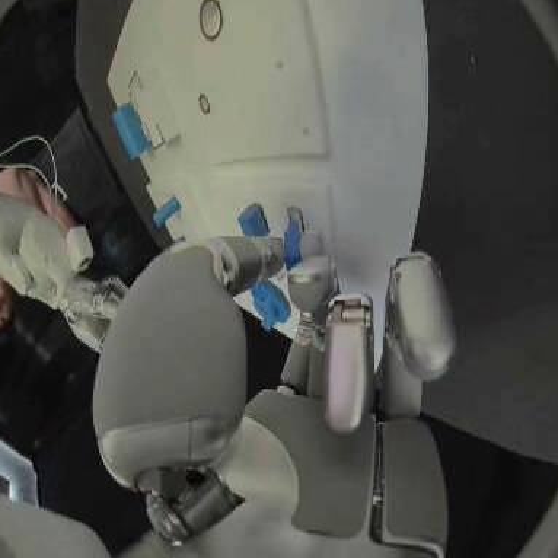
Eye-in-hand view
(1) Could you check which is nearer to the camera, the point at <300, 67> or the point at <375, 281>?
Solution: The point at <300, 67>.
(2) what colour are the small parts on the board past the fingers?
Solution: Blue
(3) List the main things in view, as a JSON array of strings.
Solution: ["robot hand", "pale board", "small blue parts", "second robot hand", "white cable"]
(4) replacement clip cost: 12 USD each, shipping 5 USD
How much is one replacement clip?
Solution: 12 USD
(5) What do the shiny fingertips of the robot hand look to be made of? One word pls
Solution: Metal
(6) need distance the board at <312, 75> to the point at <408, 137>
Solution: 5.6cm.
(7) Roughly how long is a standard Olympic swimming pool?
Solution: An Olympic swimming pool is 50 metres long.
